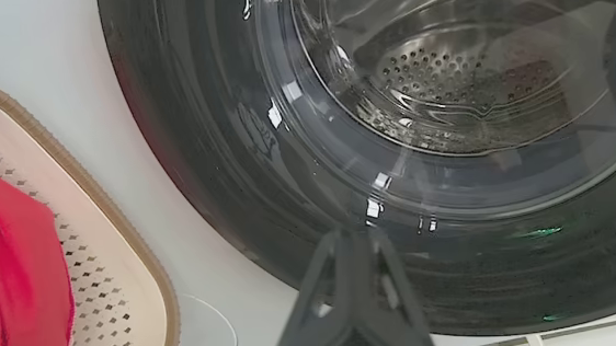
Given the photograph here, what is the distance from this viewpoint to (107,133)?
451 millimetres

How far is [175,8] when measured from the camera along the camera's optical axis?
0.34m

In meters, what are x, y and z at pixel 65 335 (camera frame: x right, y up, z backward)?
(-0.176, -0.119, -0.414)

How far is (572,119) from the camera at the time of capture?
0.36 metres

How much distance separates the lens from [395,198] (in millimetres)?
419

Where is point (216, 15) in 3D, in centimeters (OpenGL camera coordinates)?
(-5.9, 10.3, -35.1)

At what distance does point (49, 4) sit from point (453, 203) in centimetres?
33.5

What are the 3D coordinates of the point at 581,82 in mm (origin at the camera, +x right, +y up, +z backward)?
(194, 64, -353)

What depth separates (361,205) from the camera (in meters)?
0.41

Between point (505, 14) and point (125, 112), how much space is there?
300 mm

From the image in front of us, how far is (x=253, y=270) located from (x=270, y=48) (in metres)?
0.21

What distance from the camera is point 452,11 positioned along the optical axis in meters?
0.37

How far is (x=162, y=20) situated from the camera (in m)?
0.35

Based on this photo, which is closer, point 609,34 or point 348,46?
point 609,34

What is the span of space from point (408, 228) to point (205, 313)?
9.70 inches

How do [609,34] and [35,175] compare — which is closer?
[609,34]

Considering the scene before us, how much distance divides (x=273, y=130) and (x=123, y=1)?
0.13 meters

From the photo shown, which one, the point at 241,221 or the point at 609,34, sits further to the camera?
the point at 241,221

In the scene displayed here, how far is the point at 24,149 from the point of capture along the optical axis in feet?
1.40

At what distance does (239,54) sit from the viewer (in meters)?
0.37

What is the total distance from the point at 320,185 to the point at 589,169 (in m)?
0.20
